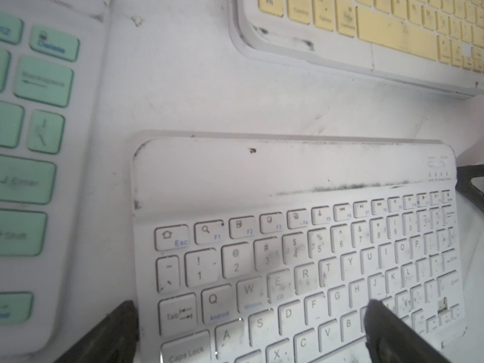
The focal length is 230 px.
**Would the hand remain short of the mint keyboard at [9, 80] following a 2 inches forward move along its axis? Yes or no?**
No.

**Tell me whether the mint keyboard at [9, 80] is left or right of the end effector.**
Left, I think.

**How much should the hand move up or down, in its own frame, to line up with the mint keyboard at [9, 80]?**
The gripper should go 3.2 inches up.

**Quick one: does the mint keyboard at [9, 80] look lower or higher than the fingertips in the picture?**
The mint keyboard at [9, 80] is higher in the picture.

